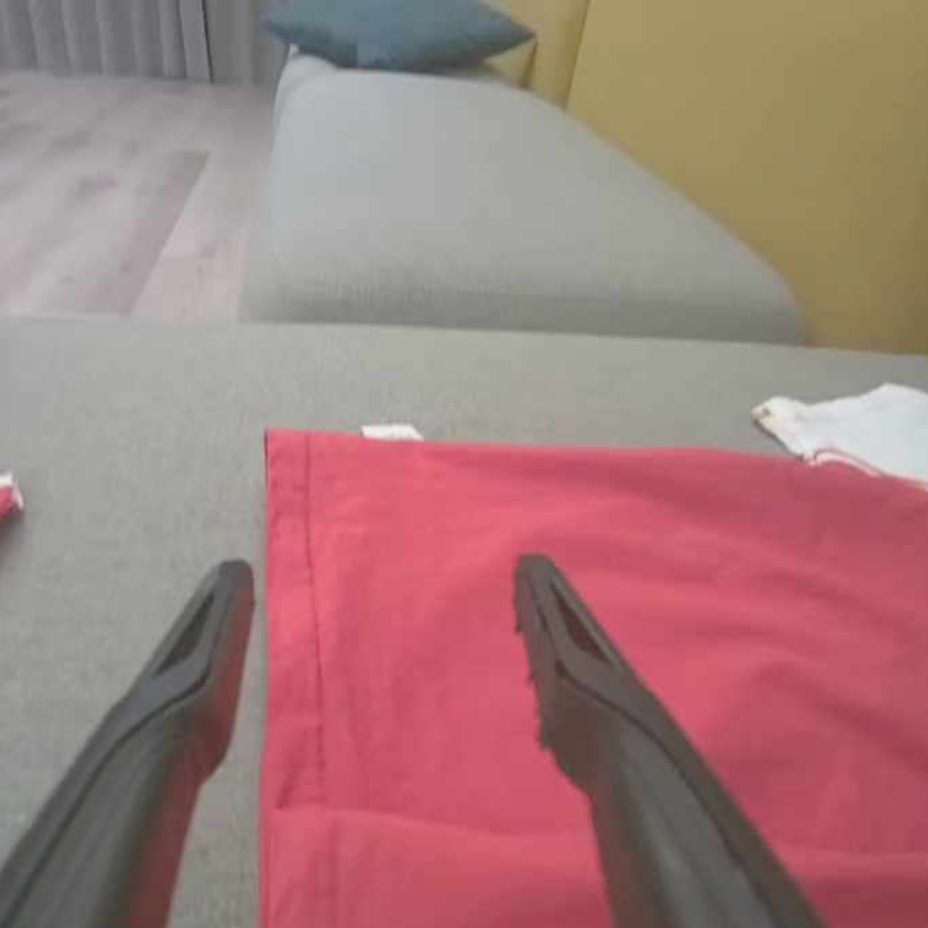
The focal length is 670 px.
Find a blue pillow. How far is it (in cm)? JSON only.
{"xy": [389, 36], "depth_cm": 141.0}
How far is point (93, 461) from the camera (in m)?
0.30
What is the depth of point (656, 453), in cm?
28.6
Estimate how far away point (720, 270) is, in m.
0.66
